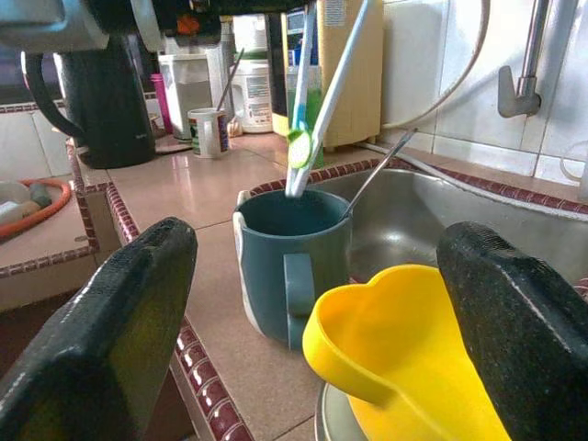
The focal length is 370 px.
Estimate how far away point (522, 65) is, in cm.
54.6
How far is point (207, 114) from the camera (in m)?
0.741
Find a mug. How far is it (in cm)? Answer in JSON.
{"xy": [292, 243], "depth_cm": 21.8}
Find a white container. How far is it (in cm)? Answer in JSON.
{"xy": [185, 73], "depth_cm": 89.6}
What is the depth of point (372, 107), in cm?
75.3
